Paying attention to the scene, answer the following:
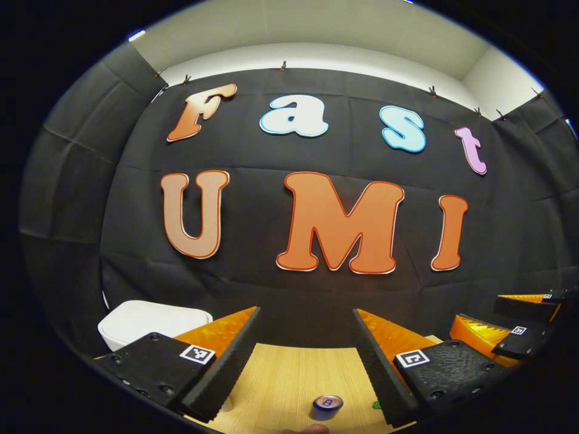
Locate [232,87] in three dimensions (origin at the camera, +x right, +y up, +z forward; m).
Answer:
(-0.294, 0.712, 0.707)

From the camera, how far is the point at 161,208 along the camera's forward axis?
650 millimetres

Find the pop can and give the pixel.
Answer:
(327,407)

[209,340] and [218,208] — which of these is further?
[218,208]

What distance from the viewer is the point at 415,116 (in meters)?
0.58

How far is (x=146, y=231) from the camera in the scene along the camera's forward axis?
63.7cm

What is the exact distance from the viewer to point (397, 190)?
21.48 inches

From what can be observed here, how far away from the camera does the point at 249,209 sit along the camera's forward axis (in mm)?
610

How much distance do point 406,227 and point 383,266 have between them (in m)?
0.16

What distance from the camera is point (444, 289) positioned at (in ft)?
1.64

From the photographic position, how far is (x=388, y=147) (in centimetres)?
58.6

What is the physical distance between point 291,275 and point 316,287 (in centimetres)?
9.3

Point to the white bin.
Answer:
[155,322]

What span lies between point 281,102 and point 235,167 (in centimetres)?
37.5

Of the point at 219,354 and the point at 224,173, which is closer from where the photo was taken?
the point at 219,354

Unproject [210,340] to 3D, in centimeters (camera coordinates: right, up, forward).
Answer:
(-5.2, -8.7, 9.0)

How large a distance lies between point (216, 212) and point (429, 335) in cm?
101.0

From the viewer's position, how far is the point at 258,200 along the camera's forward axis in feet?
2.00
